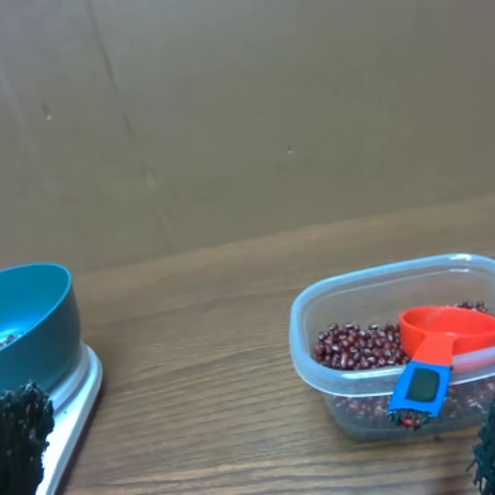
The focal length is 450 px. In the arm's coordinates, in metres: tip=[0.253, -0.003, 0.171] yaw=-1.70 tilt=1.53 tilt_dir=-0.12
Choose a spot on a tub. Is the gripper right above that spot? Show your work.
Tub: at (356, 349)
Where the gripper would land: below the image
Gap right in the image: about 0.030 m
Gap up in the image: about 0.191 m
Image right, in the arm's axes = (cos(yaw), sin(yaw)) = (cos(-1.70), sin(-1.70)) = (-0.129, -0.992)
Image up, in the arm's axes = (-sin(yaw), cos(yaw)) = (0.992, -0.129)
Move = gap right * image right + gap up * image up = 0.030 * (-0.129, -0.992) + 0.191 * (0.992, -0.129) = (0.186, -0.054) m
Goal = tip + move = (0.253, -0.003) + (0.186, -0.054) = (0.439, -0.057) m
Length of the move = sqrt(0.186^2 + (-0.054)^2) = 0.194 m
Lined up (within 0.02 m)? 0.194 >= 0.02, so no
